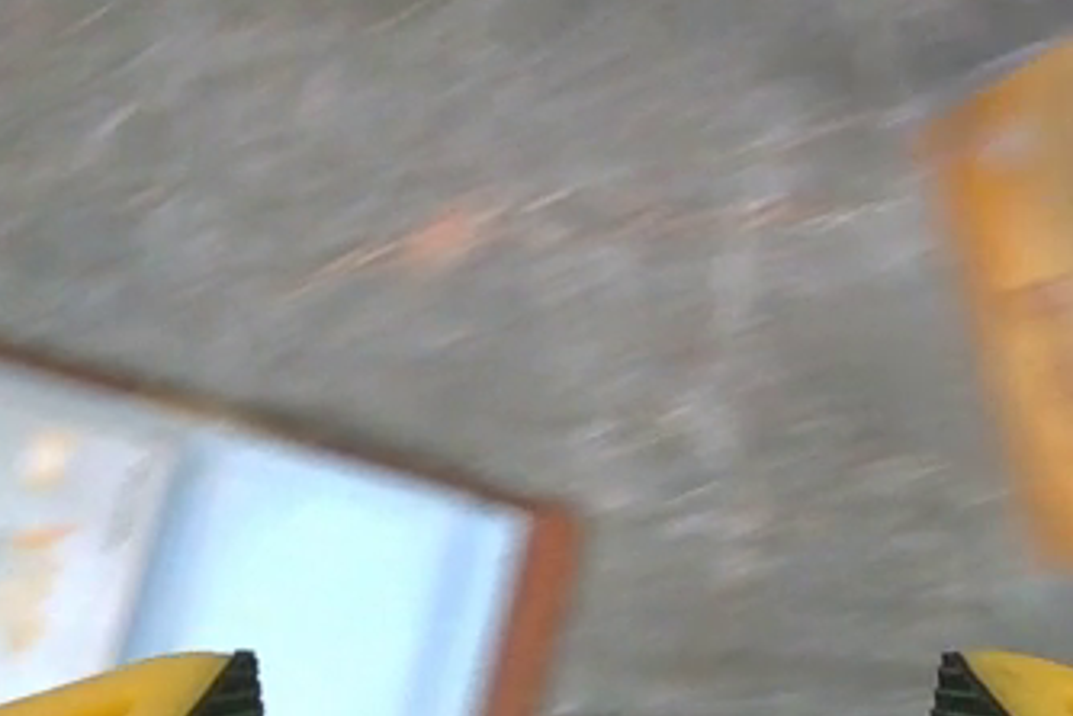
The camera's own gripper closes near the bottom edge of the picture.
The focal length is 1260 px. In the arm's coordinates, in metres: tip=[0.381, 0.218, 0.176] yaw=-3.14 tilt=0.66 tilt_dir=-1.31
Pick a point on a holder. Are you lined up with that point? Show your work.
Holder: pixel (342, 682)
Going straight down, the gripper lands at: (747, 557)
Gap right in the image ≈ -0.079 m
Gap up in the image ≈ -0.025 m
Image right, in the arm's axes = (cos(yaw), sin(yaw)) = (cos(-3.14), sin(-3.14)) = (-1.000, -0.002)
Image up, in the arm's axes = (-sin(yaw), cos(yaw)) = (0.002, -1.000)
Move = gap right × image right + gap up × image up = -0.079 × (-1.000, -0.002) + (-0.025) × (0.002, -1.000) = (0.079, 0.025) m
Goal = tip + move = (0.381, 0.218) + (0.079, 0.025) = (0.460, 0.243) m
Length of the move = √(0.079² + 0.025²) = 0.083 m
Lined up (within 0.02 m)? 0.083 ≥ 0.02, so no
